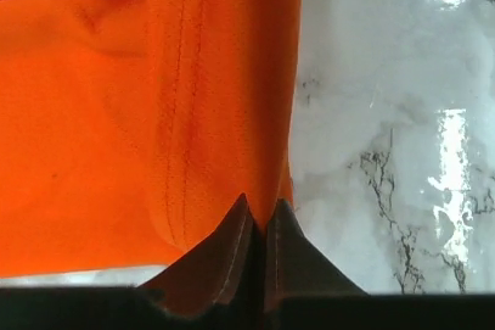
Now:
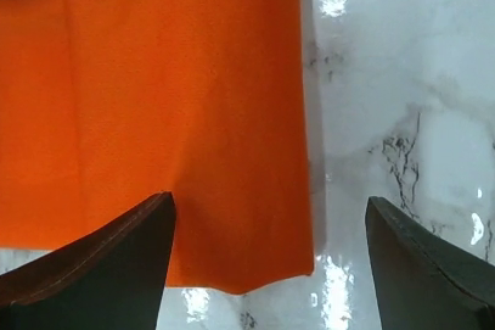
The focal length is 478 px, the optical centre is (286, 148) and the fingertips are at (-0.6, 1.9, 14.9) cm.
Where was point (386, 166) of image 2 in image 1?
[364, 179]
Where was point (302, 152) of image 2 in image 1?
[289, 173]
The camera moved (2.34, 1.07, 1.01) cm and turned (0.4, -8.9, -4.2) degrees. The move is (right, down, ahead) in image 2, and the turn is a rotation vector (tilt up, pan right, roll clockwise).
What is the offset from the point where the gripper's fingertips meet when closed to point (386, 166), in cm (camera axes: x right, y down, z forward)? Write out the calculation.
Match in image 1: (364, 179)
Lens distortion: small
Without the rotation = (364, 179) rotated by (-0.4, 8.9, 4.2) degrees = (440, 192)
Shift in x = 440 − 386 = 54 px
Pixels from centre = 440 − 286 = 154 px
Depth = (focal length × move right − pixels from centre × move ahead) / shift = (478 × 2.34 − 154 × 1.01) / 54 = (1118.52 − 155.54) / 54 = 962.98 / 54 = 17.8 cm
Right of the camera = (x − centre x) × depth / focal length = (386 − 286) × 17.8 / 478 = 3.7 cm
Down from the camera = (y − centre y) × depth / focal length = (166 − 148) × 17.8 / 478 = 0.7 cm
Offset = (right, down, depth) − fingertips = (3.7, 0.7, 17.8) − (-0.6, 1.9, 14.9) = (4.3, -1.2, 2.9) cm
Between the fingers? no
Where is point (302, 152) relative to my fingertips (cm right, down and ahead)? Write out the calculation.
Match in image 1: (289, 173)
Lens distortion: small
Without the rotation = (289, 173) rotated by (-0.4, 8.9, 4.2) degrees = (362, 180)
Shift in x = 362 − 302 = 60 px
Pixels from centre = 362 − 286 = 76 px
Depth = (focal length × move right − pixels from centre × move ahead) / shift = (478 × 2.34 − 76 × 1.01) / 60 = (1118.52 − 76.76) / 60 = 1041.76 / 60 = 17.4 cm
Right of the camera = (x − centre x) × depth / focal length = (302 − 286) × 17.4 / 478 = 0.6 cm
Down from the camera = (y − centre y) × depth / focal length = (152 − 148) × 17.4 / 478 = 0.1 cm
Offset = (right, down, depth) − fingertips = (0.6, 0.1, 17.4) − (-0.6, 1.9, 14.9) = (1.2, -1.8, 2.5) cm
Between the fingers? no
